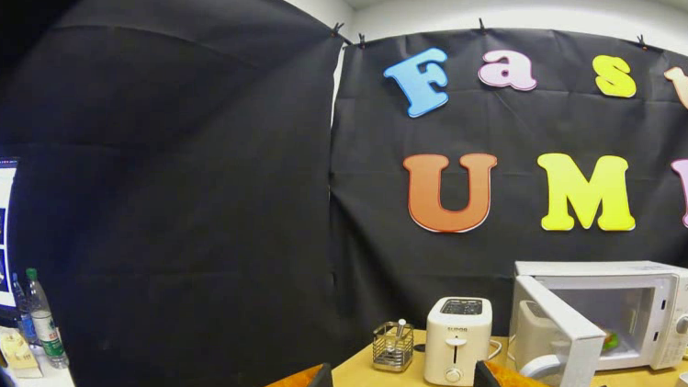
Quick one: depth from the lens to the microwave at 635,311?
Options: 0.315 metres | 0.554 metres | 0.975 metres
0.315 metres

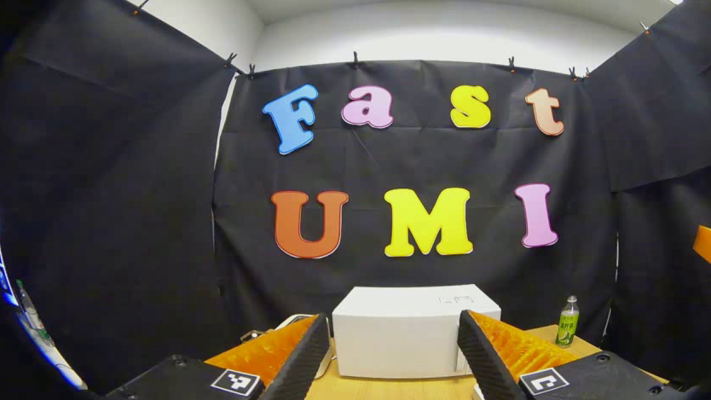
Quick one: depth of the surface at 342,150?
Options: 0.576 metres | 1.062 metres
1.062 metres

